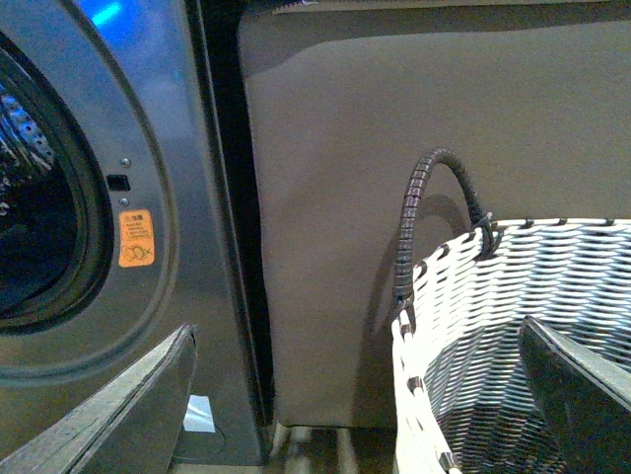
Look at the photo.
[request] How far is the spot at 352,98 located from the basket located at 513,297? Round it.
[reply] It comes to 10 inches.
[request] How far from the spot at 180,386 is the spot at 114,444? Round it.
[reply] roughly 1 inch
[request] From the camera, how far is the spot at 612,293? Round it.
[reply] Its depth is about 15 inches.
[request] Guess how far the basket located at 513,297 is from the lens. Round it.
[reply] About 15 inches.
[request] The spot at 114,444 and the spot at 180,386: which one is nearer to the camera?
[reply] The spot at 114,444 is in front.
[request] how far between the spot at 442,35 and the spot at 363,374
Round it.
[reply] Roughly 14 inches.
